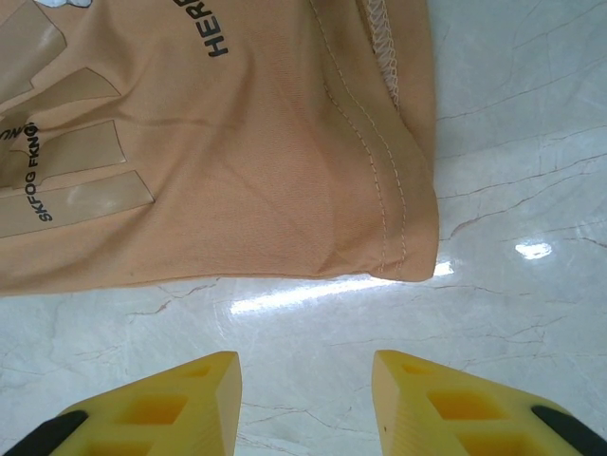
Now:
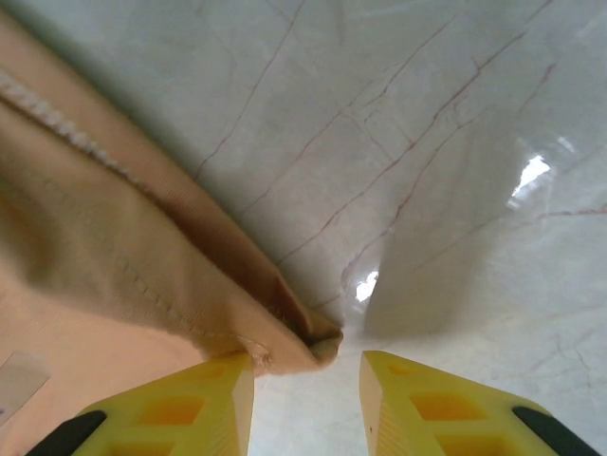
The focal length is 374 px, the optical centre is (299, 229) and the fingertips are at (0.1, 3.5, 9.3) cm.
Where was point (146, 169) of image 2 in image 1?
[411, 97]
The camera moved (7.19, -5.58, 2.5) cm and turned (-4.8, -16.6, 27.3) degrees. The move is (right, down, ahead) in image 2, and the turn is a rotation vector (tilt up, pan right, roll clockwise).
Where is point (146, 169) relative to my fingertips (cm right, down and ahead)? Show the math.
In image 1: (411, 97)
Lens distortion: small
With the camera's turn undone = (411, 97) rotated by (4.8, 16.6, -27.3) degrees = (449, -27)
Shift in x = 449 - 146 = 303 px
Pixels from centre = 449 - 299 = 150 px
Depth = (focal length × move right - pixels from centre × move ahead) / shift = (374 × 7.19 - 150 × 2.5) / 303 = (2689.06 - 375) / 303 = 2314.06 / 303 = 7.6 cm
Right of the camera = (x - centre x) × depth / focal length = (146 - 299) × 7.6 / 374 = -3.1 cm
Down from the camera = (y - centre y) × depth / focal length = (169 - 229) × 7.6 / 374 = -1.2 cm
Offset = (right, down, depth) - fingertips = (-3.1, -1.2, 7.6) - (0.1, 3.5, 9.3) = (-3.2, -4.7, -1.7) cm
If I closed now, would that point be between the fingertips? no
